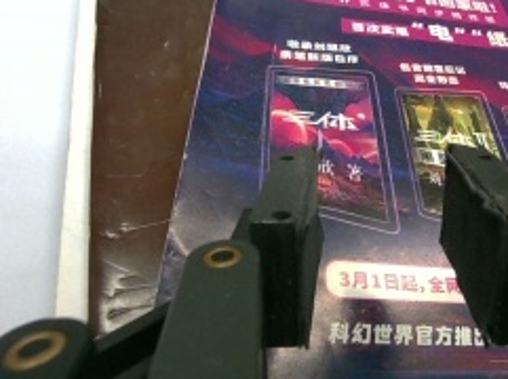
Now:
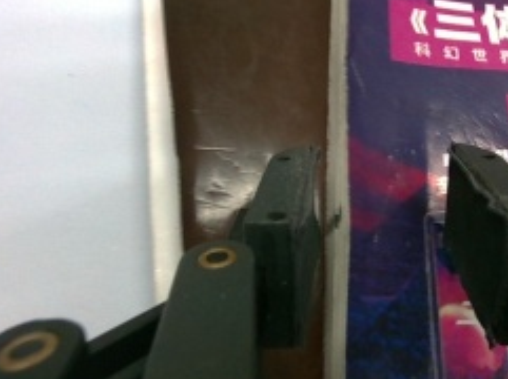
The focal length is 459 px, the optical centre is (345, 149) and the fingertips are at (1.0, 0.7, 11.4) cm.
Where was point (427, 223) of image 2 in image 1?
[269, 70]
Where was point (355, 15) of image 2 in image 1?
out of view
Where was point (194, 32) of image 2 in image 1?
out of view
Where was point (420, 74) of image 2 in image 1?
[277, 0]
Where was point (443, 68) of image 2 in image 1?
out of view
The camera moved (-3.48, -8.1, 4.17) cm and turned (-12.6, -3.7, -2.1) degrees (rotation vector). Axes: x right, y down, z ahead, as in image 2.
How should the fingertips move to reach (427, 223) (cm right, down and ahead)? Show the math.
Same point in image 1: (269, 70)
Lens distortion: small
Without the rotation = (269, 70) rotated by (12.6, 3.7, 2.1) degrees = (300, -41)
Parallax in y = -41 - 223 = -264 px
Pixels from centre = -41 - 149 = -190 px
Depth = (focal length * move down - pixels from centre * move ahead) / parallax = (459 * (-8.1) - (-190) * 4.17) / (-264) = (-3717.9 - (-792.3)) / (-264) = -2925.6 / (-264) = 11.1 cm
Right of the camera = (x - centre x) * depth / focal length = (427 - 345) * 11.1 / 459 = 2.0 cm
Down from the camera = (y - centre y) * depth / focal length = (223 - 149) * 11.1 / 459 = 1.8 cm
From the fingertips = (right, down, depth) - fingertips = (2.0, 1.8, 11.1) - (1.0, 0.7, 11.4) = (1.0, 1.1, -0.3) cm
Is that point where the fingertips would close? yes
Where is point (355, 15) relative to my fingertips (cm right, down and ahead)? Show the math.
Same point in image 1: out of view, so can't triangulate
Depth by eye ~ 13.0 cm
Right of the camera = (x - centre x) * depth / focal length = (355 - 345) * 13.0 / 459 = 0.3 cm
Down from the camera = (y - centre y) * depth / focal length = (15 - 149) * 13.0 / 459 = -3.8 cm
From the fingertips = (right, down, depth) - fingertips = (0.3, -3.8, 13.0) - (1.0, 0.7, 11.4) = (-0.7, -4.5, 1.6) cm
Is that point where the fingertips would close? no
